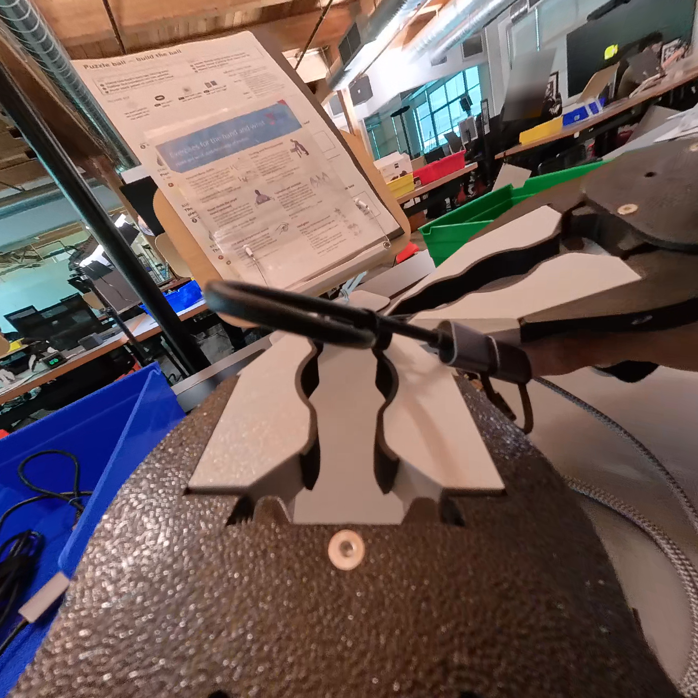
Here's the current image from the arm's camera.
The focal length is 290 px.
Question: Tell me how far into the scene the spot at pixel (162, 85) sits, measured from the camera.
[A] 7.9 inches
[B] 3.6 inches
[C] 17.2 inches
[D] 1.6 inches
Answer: C

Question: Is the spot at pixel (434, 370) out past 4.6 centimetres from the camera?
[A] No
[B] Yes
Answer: B

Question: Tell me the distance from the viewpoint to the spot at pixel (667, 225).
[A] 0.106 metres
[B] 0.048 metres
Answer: A

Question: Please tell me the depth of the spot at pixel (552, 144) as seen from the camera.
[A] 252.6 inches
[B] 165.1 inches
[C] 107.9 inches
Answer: C

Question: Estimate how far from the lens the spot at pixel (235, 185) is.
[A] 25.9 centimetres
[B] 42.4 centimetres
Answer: B

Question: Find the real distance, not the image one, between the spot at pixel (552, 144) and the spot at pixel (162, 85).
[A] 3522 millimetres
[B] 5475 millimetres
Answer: A

